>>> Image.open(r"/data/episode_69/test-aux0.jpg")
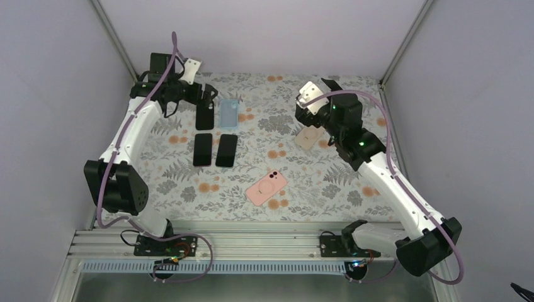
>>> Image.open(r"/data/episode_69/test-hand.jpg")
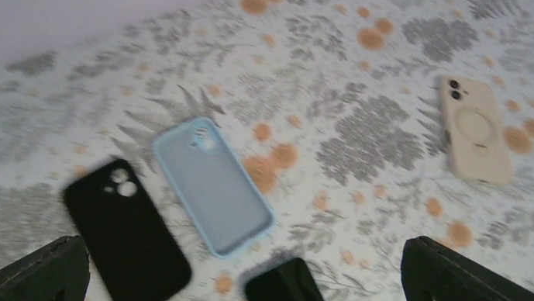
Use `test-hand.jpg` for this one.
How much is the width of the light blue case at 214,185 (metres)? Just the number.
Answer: 0.077
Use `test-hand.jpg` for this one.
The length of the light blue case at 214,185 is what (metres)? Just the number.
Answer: 0.155
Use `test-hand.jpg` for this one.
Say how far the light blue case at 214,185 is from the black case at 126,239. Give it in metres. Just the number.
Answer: 0.105
